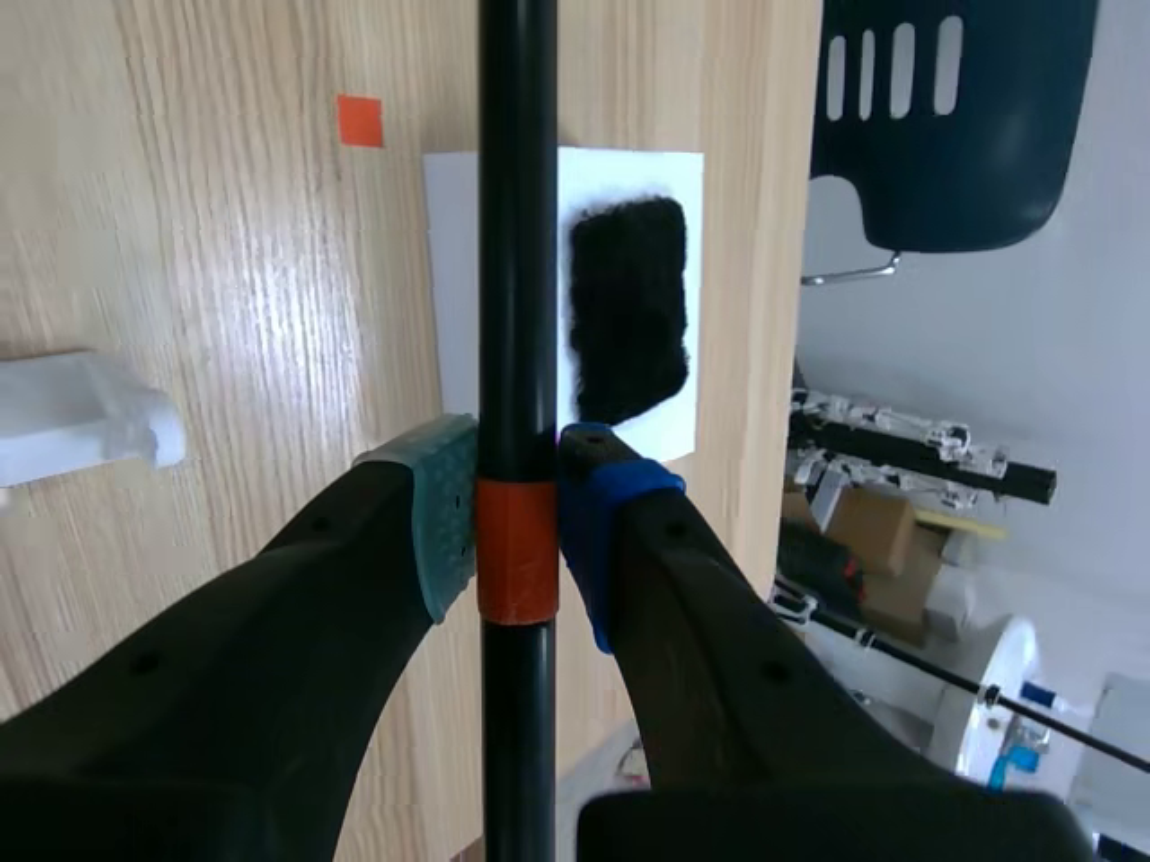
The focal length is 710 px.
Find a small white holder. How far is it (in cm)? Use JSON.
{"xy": [74, 412], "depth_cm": 22.4}
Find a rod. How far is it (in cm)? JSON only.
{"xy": [516, 539], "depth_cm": 11.5}
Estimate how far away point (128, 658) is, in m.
0.062
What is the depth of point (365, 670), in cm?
8.7
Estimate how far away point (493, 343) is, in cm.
11.2
